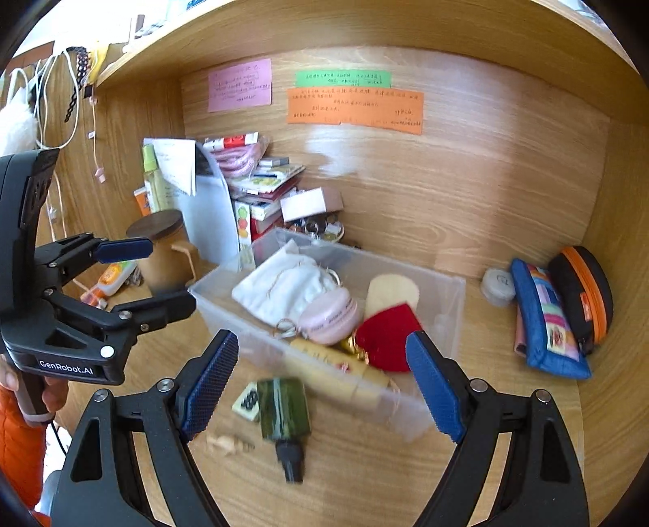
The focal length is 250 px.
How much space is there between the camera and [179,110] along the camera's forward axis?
15.23 inches

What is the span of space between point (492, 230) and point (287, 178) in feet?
1.060

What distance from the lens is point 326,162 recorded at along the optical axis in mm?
373

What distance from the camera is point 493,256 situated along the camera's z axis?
337 millimetres

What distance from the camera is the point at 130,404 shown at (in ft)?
0.177

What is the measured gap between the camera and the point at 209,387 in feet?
0.242

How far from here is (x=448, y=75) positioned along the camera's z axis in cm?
22.4

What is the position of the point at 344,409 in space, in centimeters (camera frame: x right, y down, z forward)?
(2.2, 13.2, 20.8)

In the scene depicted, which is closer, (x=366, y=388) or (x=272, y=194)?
(x=366, y=388)

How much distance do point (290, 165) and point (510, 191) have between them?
13.63 inches

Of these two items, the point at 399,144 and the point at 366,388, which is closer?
the point at 366,388

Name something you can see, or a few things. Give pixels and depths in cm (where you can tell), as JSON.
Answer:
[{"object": "green bottle", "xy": [284, 410], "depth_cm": 17.1}, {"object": "clear plastic bin", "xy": [454, 300]}]

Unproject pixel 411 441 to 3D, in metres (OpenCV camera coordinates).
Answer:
(0.083, 0.158, 0.178)

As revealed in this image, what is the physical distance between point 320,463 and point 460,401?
0.168 meters

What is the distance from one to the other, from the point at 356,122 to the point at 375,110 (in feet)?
0.111

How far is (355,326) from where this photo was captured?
240mm

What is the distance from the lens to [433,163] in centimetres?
30.9

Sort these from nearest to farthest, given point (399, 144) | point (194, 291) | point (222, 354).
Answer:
point (222, 354)
point (194, 291)
point (399, 144)
